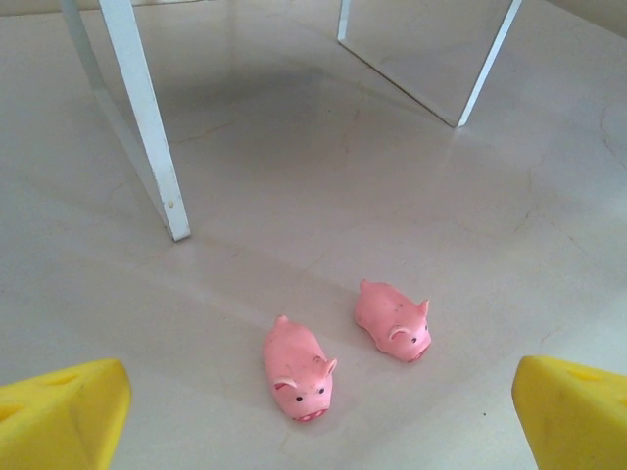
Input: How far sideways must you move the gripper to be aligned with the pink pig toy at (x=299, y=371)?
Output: Left: 0.9 centimeters
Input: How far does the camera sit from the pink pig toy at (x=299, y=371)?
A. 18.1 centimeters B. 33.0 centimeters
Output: A
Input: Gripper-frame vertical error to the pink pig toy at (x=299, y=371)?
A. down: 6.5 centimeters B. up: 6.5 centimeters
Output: A
